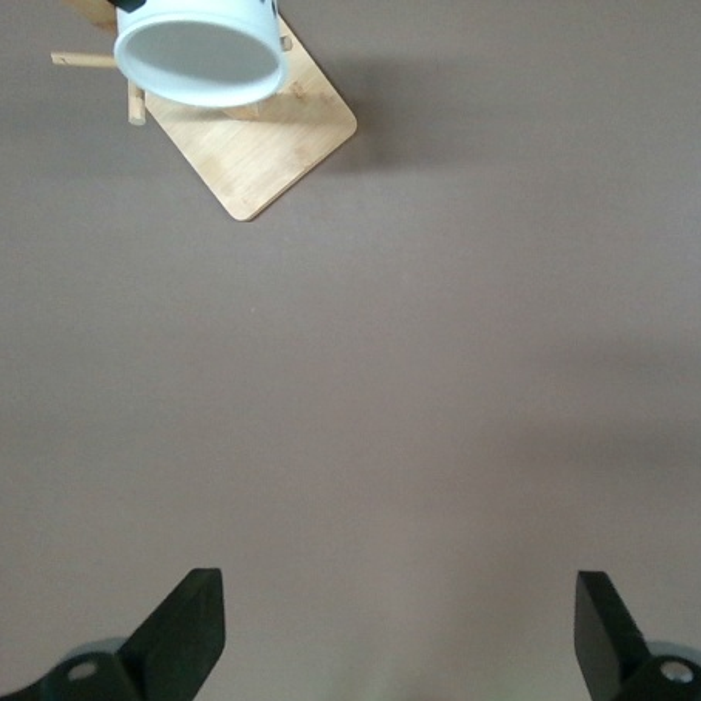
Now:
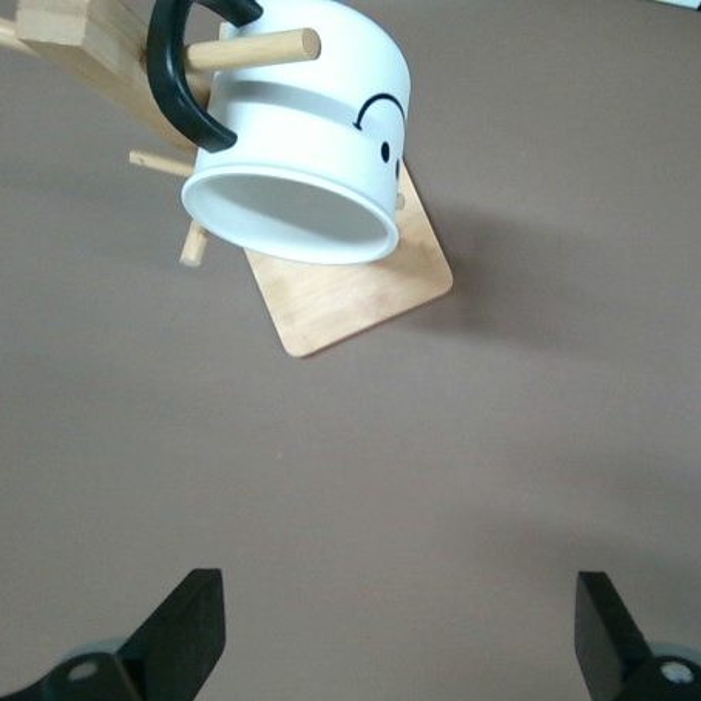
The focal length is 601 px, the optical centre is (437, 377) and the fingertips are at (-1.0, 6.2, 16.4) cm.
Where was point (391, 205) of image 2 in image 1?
[275, 39]
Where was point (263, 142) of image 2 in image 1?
out of view
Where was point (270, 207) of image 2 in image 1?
[185, 66]
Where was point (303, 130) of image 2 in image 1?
out of view
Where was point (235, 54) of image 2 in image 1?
out of view
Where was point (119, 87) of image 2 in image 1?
out of view
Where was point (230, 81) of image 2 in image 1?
out of view
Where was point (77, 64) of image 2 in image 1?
out of view
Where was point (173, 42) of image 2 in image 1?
out of view
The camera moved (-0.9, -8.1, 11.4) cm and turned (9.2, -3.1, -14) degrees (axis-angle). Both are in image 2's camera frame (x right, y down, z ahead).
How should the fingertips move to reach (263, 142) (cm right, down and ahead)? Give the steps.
In image 1: out of view, so can't triangulate
Depth: about 22.4 cm
Right of the camera = (x - centre x) * depth / focal length = (263 - 437) * 22.4 / 601 = -6.5 cm
Down from the camera = (y - centre y) * depth / focal length = (142 - 377) * 22.4 / 601 = -8.8 cm
From the fingertips = (right, down, depth) - fingertips = (-6.5, -8.8, 22.4) - (-1.0, 6.2, 16.4) = (-5.5, -15.0, 6.0) cm
Between the fingers? no
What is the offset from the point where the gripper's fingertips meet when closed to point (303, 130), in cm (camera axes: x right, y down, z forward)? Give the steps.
In image 1: out of view, so can't triangulate
Depth: about 22.5 cm
Right of the camera = (x - centre x) * depth / focal length = (303 - 437) * 22.5 / 601 = -5.0 cm
Down from the camera = (y - centre y) * depth / focal length = (130 - 377) * 22.5 / 601 = -9.2 cm
From the fingertips = (right, down, depth) - fingertips = (-5.0, -9.2, 22.5) - (-1.0, 6.2, 16.4) = (-4.0, -15.4, 6.1) cm
Between the fingers? no
